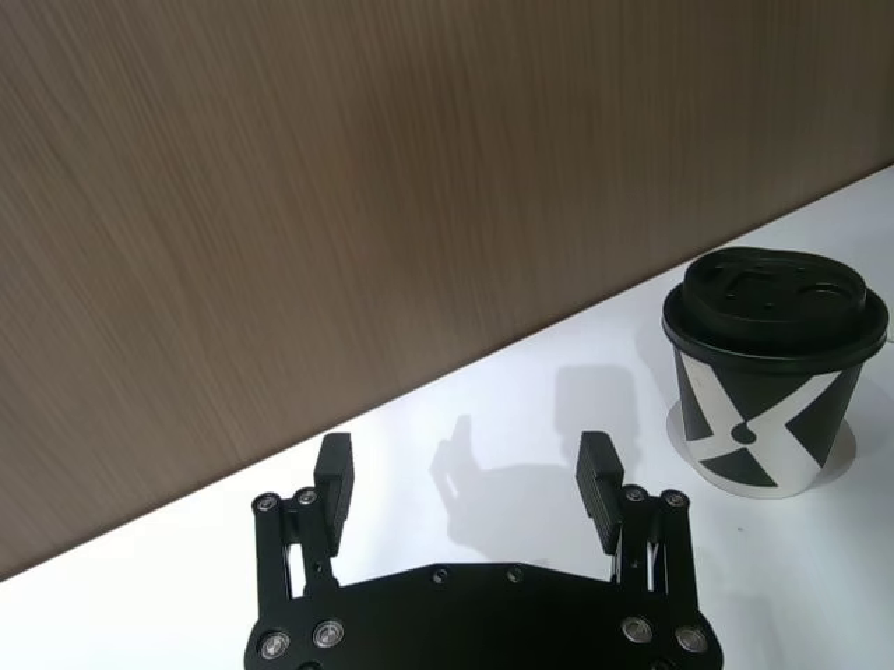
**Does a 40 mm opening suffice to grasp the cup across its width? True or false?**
false

